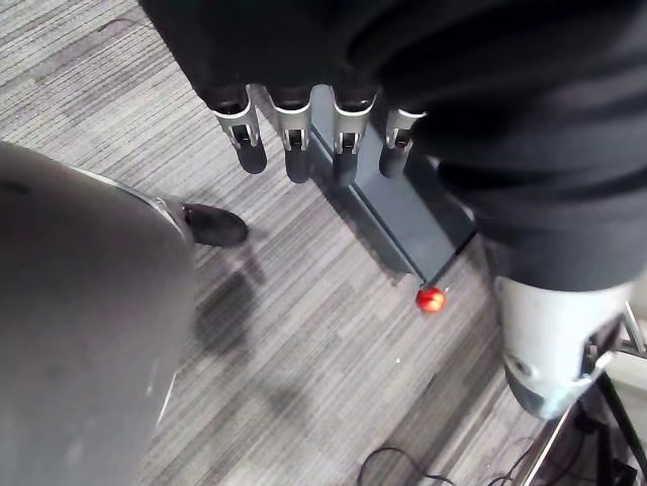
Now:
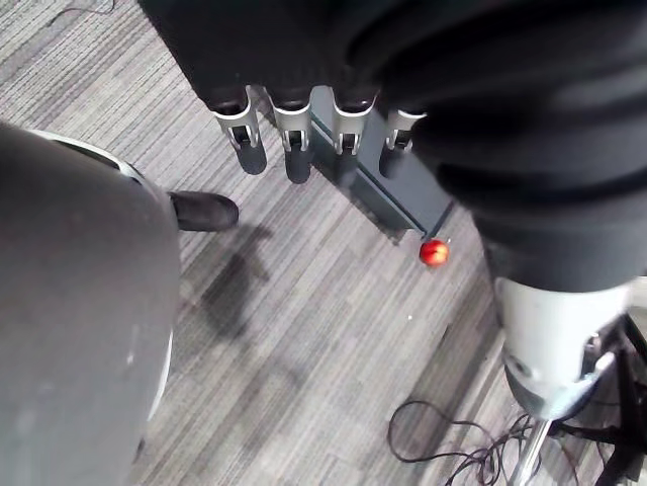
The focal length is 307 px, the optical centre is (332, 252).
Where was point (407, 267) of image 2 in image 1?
[402, 310]
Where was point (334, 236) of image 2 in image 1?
[335, 267]
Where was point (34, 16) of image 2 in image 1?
[87, 20]
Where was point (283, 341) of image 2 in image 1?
[268, 365]
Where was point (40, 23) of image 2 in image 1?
[92, 27]
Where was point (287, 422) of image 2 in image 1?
[258, 450]
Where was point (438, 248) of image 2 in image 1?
[435, 296]
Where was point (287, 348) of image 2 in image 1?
[271, 373]
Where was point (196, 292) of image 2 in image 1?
[192, 303]
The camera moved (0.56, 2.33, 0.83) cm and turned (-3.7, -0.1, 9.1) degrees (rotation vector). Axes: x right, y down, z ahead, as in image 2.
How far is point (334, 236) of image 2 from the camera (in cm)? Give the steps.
In image 1: (335, 267)
Lens distortion: small
Corrected for the turn = (335, 267) rotated by (3.7, 0.1, -9.1) degrees = (336, 247)
Disparity in y = 247 - 236 = 11 px
Pixels from centre = 247 - 252 = -5 px
Depth = (focal length * move down - pixels from centre * move ahead) / disparity = (307 * 2.33 - (-5) * 0.83) / 11 = (715.31 - (-4.15)) / 11 = 719.46 / 11 = 65.4 cm
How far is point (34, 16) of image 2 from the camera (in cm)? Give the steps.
In image 1: (87, 20)
Lens distortion: too large to triangulate
Estimated depth ~ 45.4 cm
